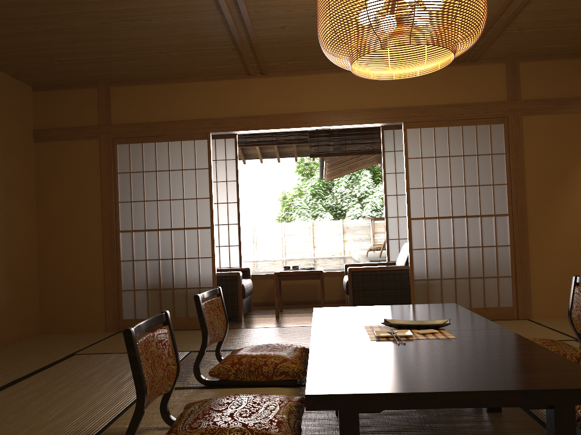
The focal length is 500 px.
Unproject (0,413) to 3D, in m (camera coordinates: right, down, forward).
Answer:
(-1.52, 0.98, 2.64)

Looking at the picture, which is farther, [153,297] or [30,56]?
[153,297]

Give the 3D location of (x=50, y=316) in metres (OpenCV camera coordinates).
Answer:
(-2.40, 0.89, 5.05)

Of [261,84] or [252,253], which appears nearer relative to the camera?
[261,84]

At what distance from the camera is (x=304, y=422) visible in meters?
2.34

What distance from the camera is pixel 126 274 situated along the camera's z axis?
8.52m

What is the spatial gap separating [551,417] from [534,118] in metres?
3.82

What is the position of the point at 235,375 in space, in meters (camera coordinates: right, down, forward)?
(-0.32, 0.87, 2.93)

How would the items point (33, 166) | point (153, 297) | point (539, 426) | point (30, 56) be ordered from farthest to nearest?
point (153, 297) > point (33, 166) > point (30, 56) > point (539, 426)

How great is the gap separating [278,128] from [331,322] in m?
2.52

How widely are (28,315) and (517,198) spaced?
4.82 metres

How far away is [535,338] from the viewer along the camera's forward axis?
125 inches

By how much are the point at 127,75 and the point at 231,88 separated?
1001mm

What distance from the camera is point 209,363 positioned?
354cm

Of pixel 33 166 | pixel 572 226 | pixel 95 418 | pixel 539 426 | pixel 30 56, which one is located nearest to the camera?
pixel 539 426

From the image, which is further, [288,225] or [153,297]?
[288,225]

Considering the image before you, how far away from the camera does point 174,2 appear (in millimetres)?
3427

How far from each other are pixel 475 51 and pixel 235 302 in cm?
338

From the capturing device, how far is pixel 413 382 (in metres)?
1.70

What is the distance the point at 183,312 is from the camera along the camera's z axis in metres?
7.86

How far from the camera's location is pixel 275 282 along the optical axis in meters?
5.47

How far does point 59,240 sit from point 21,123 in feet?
3.90

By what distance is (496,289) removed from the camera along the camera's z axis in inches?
317
